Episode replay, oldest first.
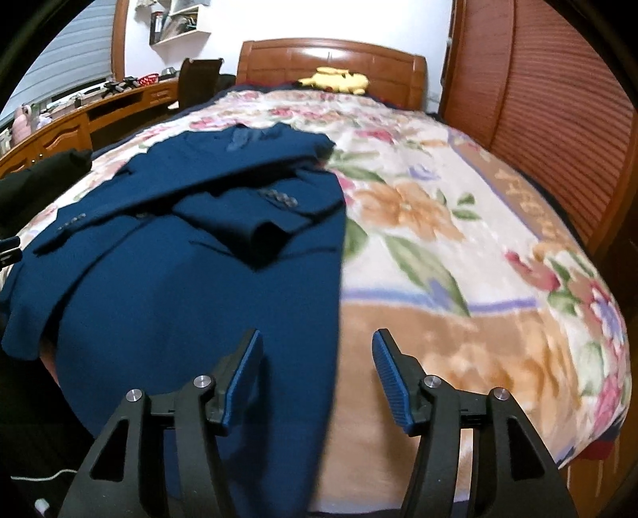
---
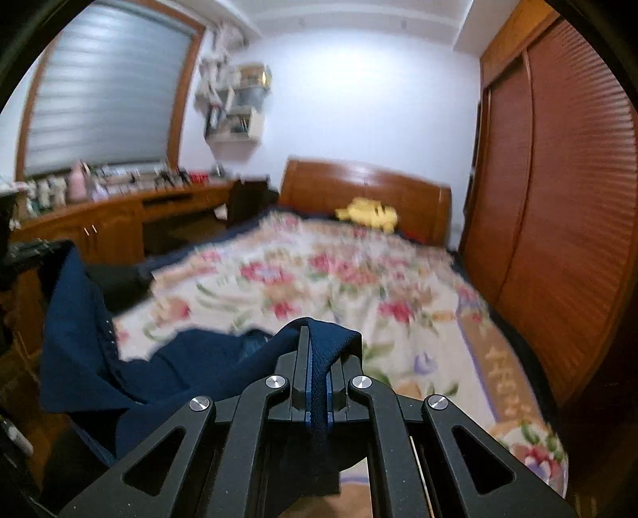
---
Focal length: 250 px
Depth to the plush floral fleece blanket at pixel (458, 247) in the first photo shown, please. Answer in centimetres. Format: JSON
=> {"value_cm": 22.6}
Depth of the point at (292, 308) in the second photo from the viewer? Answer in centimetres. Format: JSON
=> {"value_cm": 75.0}
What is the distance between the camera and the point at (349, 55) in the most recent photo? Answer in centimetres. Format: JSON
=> {"value_cm": 164.1}
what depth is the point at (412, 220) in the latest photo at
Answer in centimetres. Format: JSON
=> {"value_cm": 182.7}
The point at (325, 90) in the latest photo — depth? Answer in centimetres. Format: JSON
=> {"value_cm": 178.7}
